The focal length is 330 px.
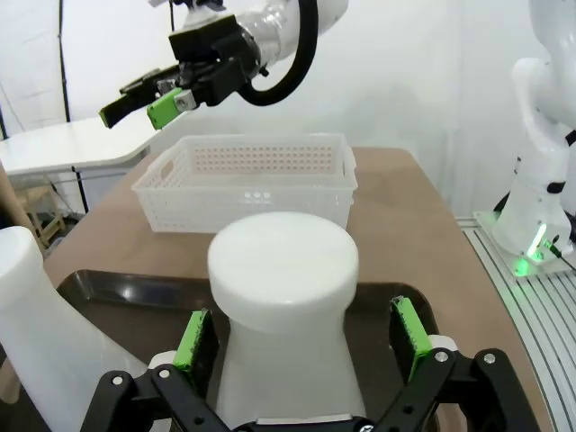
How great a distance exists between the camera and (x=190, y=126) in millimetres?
1371

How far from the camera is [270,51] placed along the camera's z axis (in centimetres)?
35.1

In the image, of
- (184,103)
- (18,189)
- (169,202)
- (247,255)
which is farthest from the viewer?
(18,189)

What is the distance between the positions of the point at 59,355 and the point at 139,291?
0.631ft

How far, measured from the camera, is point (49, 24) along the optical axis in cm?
114.2

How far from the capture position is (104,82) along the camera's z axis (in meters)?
1.33

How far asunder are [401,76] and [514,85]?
2.539ft

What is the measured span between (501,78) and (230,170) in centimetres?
127.2

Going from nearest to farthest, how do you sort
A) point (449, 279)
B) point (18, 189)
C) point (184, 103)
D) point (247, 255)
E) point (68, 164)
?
point (247, 255) → point (184, 103) → point (449, 279) → point (68, 164) → point (18, 189)

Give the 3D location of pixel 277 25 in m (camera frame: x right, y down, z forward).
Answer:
(-0.012, -0.233, 0.343)

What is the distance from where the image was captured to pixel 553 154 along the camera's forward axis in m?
0.46

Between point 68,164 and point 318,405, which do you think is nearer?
point 318,405

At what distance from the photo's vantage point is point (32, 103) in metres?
1.39

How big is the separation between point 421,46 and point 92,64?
1.52 metres

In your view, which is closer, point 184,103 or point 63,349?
point 63,349

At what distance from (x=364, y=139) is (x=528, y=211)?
91.7 centimetres

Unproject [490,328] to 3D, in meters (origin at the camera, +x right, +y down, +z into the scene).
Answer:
(0.206, 0.111, 0.276)

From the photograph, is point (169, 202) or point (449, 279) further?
point (169, 202)

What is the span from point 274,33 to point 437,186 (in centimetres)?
131.7

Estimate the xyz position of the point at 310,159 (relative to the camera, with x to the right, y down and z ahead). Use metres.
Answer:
(0.039, -0.106, 0.565)

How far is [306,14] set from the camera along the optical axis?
0.29 m

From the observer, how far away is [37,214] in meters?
1.87

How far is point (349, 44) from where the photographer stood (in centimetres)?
114.7
